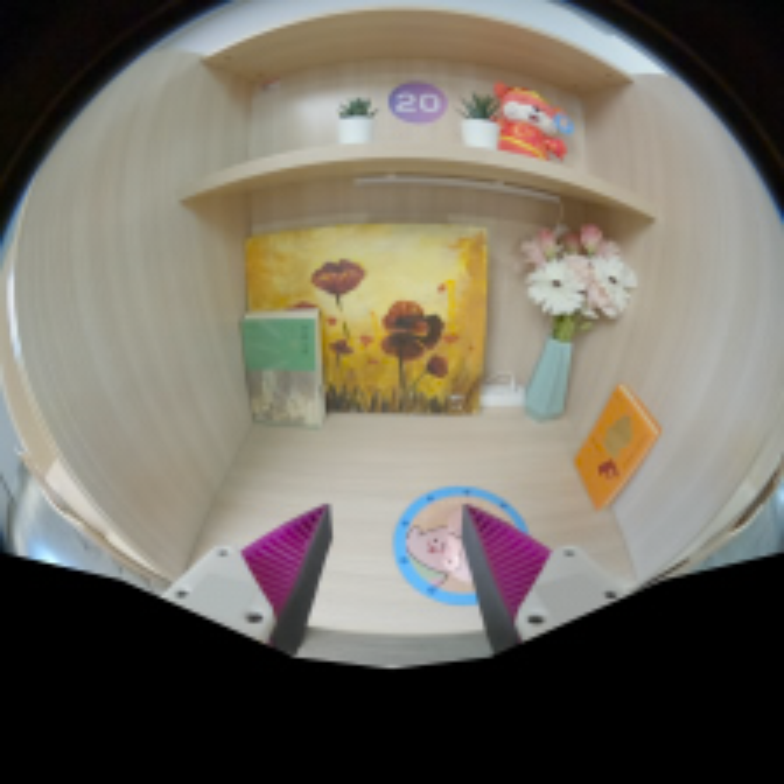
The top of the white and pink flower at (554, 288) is 350 mm above the tabletop.
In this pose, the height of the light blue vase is 196 mm.
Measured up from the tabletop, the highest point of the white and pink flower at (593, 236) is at 436 mm.
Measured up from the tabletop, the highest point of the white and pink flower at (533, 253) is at 372 mm.
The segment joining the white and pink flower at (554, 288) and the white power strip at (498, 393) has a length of 305 mm.
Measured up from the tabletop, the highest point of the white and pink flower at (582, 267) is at 371 mm.
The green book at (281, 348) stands 229 mm high.
